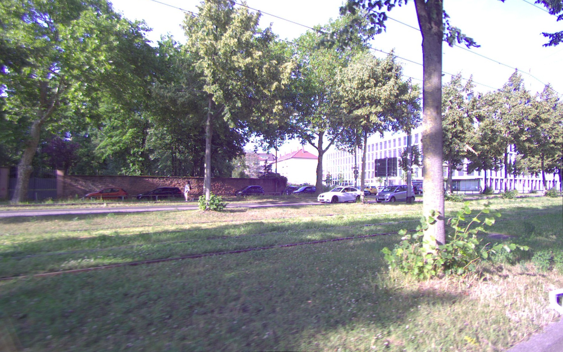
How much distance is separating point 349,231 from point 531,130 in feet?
124

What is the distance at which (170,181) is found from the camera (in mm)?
34471

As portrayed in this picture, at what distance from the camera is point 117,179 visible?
104 ft

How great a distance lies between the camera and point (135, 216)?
11.3 meters

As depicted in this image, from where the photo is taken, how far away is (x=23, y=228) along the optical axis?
28.0 feet

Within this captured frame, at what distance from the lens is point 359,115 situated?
57.5ft

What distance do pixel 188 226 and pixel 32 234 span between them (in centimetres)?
372

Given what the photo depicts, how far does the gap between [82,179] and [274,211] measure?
26.5m

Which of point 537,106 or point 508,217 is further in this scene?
point 537,106

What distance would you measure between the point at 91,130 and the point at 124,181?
22.7 meters

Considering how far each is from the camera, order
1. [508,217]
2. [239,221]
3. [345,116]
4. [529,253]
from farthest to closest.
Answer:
[345,116] → [508,217] → [239,221] → [529,253]

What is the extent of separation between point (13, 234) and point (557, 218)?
1848 cm

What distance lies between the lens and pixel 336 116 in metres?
18.9

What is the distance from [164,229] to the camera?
782cm

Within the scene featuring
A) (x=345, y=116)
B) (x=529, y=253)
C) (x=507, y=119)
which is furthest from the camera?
(x=507, y=119)

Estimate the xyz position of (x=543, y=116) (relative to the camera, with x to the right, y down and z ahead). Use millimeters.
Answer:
(24013, -5510, 26644)

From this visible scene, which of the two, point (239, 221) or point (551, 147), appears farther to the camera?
point (551, 147)

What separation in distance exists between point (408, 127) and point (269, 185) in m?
27.4

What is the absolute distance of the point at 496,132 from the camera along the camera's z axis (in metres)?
27.4

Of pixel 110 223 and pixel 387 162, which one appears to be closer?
pixel 110 223

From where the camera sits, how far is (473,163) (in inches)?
1870

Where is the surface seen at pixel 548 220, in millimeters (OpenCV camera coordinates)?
(10286, 1581, 11203)

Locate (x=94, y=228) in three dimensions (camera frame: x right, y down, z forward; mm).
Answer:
(-5413, 1377, 8272)
